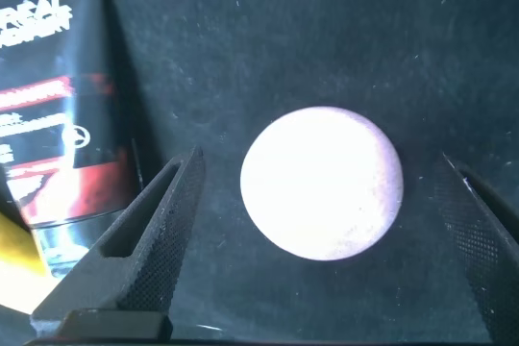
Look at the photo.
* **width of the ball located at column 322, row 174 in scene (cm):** 6.5
